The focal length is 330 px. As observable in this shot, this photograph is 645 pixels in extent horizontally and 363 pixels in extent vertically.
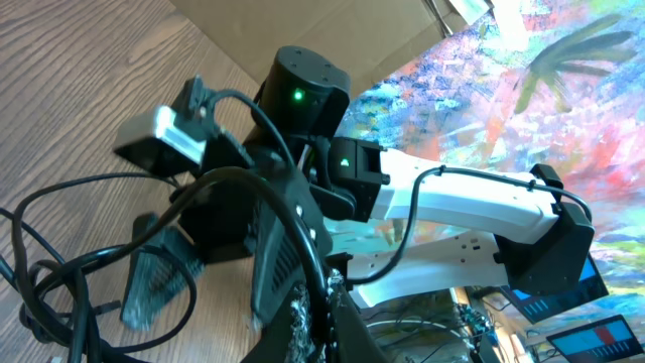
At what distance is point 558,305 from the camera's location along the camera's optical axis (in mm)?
1499

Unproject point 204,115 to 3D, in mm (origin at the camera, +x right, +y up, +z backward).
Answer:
(-76, 43, -209)

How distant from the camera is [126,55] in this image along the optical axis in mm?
546

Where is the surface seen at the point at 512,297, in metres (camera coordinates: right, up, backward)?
(0.857, -0.526, -1.473)

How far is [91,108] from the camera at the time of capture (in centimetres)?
45.4

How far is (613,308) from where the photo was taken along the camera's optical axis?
177.1 cm

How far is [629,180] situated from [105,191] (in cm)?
153.4

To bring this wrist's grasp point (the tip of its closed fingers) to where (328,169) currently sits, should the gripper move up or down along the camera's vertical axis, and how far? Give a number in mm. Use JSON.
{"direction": "up", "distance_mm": 44}

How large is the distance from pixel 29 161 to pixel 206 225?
270 mm

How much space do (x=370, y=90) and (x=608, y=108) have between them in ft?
2.252

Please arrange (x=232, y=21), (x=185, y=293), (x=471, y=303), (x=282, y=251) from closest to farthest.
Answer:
(x=282, y=251), (x=185, y=293), (x=232, y=21), (x=471, y=303)

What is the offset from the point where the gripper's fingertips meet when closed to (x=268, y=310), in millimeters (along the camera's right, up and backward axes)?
(-29, -35, -80)

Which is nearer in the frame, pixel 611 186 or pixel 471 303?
pixel 611 186

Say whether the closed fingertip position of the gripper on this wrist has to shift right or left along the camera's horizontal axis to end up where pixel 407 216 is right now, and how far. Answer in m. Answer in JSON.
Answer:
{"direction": "right", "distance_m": 0.086}

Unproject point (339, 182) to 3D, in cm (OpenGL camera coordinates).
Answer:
(1.4, 0.0, -29.1)

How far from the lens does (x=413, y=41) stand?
779 millimetres

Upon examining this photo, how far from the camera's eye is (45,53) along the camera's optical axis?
0.438 m

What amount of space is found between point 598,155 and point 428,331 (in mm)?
877

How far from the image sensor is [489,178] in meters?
0.337

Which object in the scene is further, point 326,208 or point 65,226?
point 65,226

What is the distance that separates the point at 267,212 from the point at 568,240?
312 millimetres

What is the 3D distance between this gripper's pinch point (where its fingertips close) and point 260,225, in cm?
10.1

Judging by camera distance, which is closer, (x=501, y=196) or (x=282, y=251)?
(x=282, y=251)

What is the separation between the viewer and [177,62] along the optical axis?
0.644m

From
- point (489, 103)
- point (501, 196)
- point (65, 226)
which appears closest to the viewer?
point (501, 196)

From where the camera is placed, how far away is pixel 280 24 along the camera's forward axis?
0.754 meters

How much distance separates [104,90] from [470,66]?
2.627 ft
